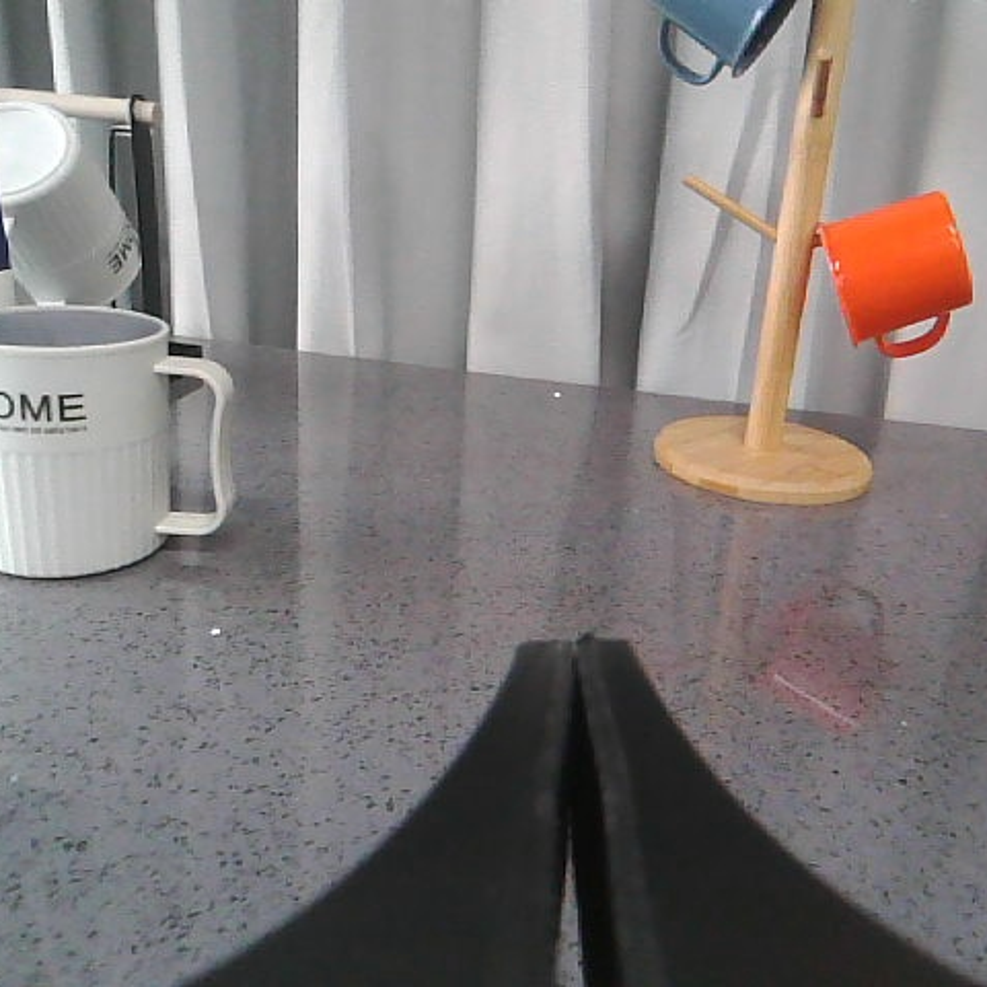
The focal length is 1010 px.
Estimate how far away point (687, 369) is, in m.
0.77
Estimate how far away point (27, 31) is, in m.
0.76
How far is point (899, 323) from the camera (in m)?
0.56
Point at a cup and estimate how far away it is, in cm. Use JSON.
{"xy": [58, 389], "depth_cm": 38.7}
